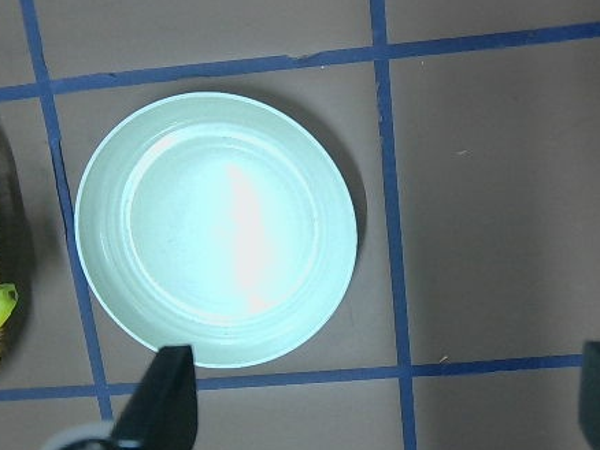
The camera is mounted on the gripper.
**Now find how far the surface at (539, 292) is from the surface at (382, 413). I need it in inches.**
Straight line: 5.9 inches.

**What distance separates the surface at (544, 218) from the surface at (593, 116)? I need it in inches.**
It comes to 3.0 inches.

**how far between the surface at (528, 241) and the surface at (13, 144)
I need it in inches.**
Somewhere around 14.8 inches.

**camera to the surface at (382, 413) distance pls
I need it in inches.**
Roughly 19.5 inches.

